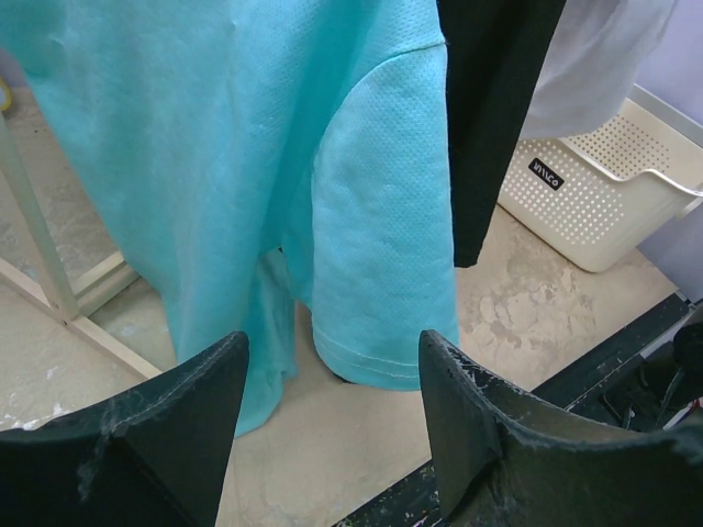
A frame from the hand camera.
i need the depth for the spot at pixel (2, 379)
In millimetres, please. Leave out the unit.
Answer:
379
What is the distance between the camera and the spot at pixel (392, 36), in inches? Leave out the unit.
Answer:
5.2
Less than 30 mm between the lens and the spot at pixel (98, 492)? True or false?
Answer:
False.
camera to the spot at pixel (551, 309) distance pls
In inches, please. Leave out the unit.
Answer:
24.5
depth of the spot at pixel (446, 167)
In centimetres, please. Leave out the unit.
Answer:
15.2
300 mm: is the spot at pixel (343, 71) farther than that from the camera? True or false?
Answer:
False.
